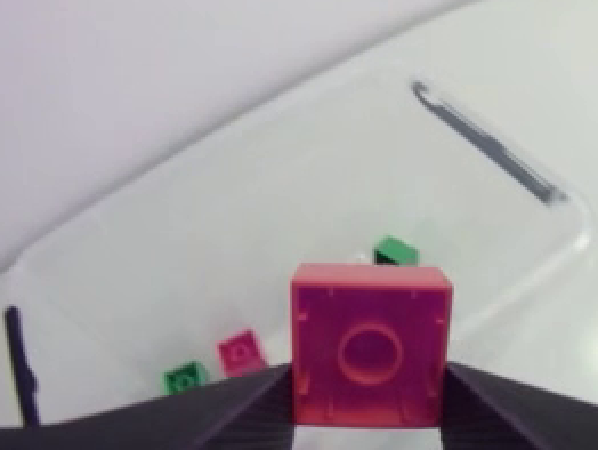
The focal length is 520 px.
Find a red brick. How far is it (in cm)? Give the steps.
Pixel: (370, 341)
Edges: (370, 266), (370, 426)
Size in the image = 426 − 266 = 160 px
Physical size ≈ 3.3 cm
Depth = focal length × physical size ÷ size in the image = 520 × 3.3 ÷ 160 = 10.7 cm
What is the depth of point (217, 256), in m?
0.34
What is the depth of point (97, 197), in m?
0.54
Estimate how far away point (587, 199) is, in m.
0.45
